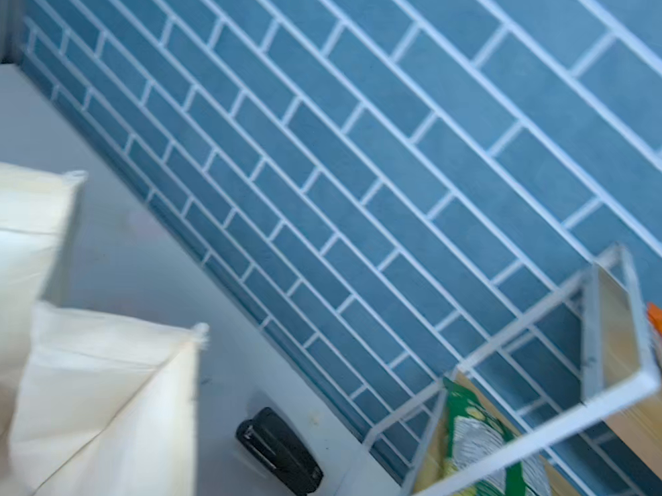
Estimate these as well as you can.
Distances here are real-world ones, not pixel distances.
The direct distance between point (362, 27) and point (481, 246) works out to 9.3 inches.
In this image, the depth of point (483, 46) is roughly 17.3 inches.
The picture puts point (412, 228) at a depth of 20.3 inches.
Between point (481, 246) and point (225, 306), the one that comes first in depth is point (481, 246).
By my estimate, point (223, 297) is 24.3 inches from the camera.
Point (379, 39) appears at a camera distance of 18.7 inches.
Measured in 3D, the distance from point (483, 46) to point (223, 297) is 16.0 inches.
